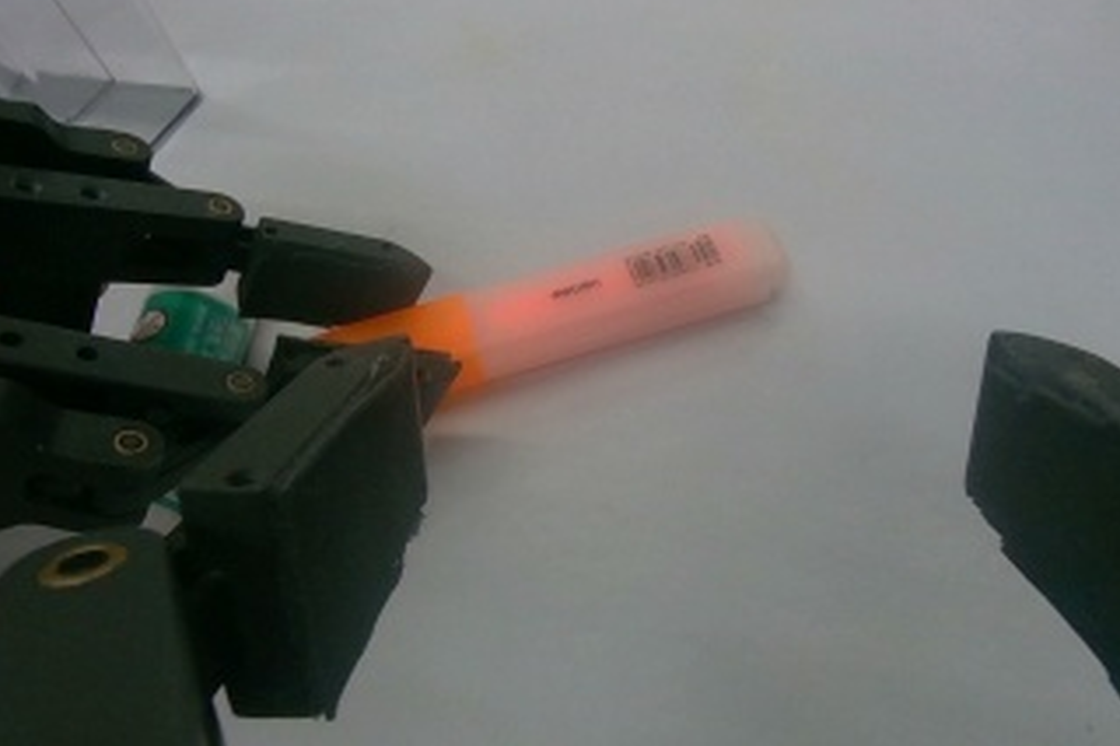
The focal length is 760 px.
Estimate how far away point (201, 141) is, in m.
0.268
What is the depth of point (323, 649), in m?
0.071
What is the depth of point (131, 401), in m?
0.128
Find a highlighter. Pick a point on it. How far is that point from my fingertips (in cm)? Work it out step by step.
Where the fingertips would meet: pixel (703, 429), depth ~ 11.2 cm
Highlighter: pixel (666, 281), depth ~ 18.9 cm
Ahead = object depth - fingertip depth = 18.9 - 11.2 = 7.7 cm
Right of the fingertips ~ -0.3 cm
Down from the fingertips ~ -3.2 cm
Total distance = sqrt(ahead**2 + right**2 + down**2) = sqrt(7.7**2 + (-0.3)**2 + (-3.2)**2) = 8.3 cm
